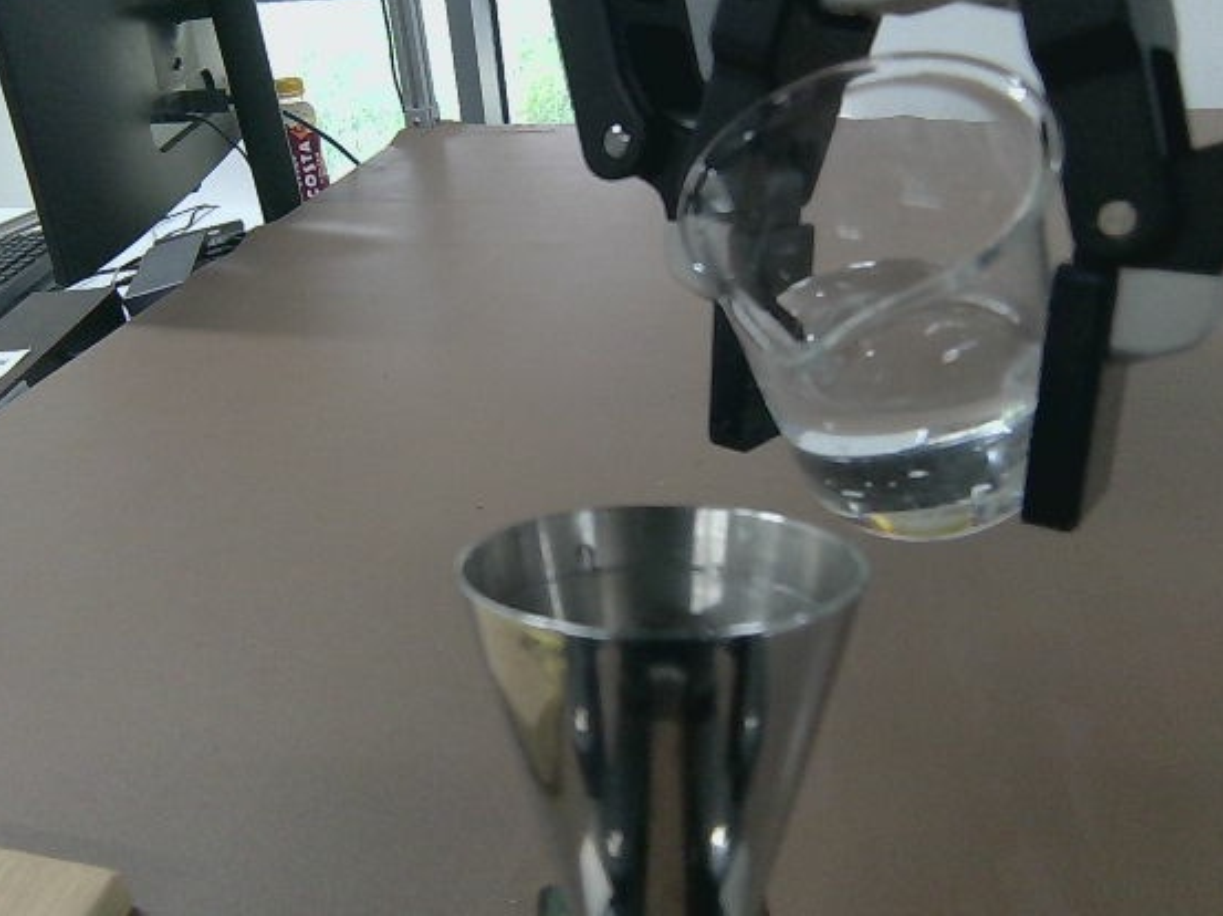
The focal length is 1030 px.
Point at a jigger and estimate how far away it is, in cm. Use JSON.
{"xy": [660, 640], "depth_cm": 9.5}
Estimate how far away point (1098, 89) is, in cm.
12.7
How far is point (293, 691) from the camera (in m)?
0.40
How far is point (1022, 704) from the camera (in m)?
0.36
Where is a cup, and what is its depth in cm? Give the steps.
Pixel: (863, 217)
Edges: (837, 511), (883, 56)
Apparent size = √((883 − 837)² + (511 − 56)²) = 457 px
Actual size ≈ 6.5 cm
Distance from the camera = focal length × actual size / apparent size = 1030 × 6.5 / 457 = 14.6 cm
